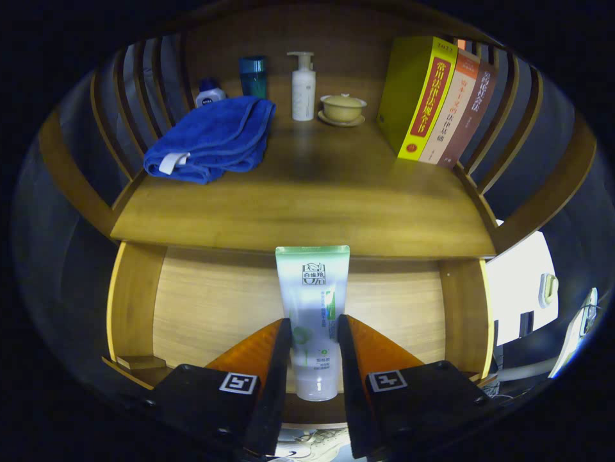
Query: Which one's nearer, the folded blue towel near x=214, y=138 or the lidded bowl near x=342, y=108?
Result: folded blue towel
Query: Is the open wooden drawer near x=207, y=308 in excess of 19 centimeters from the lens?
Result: Yes
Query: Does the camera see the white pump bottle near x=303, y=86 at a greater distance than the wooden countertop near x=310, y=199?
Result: Yes
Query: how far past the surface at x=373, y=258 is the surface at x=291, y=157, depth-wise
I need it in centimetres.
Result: 9.6
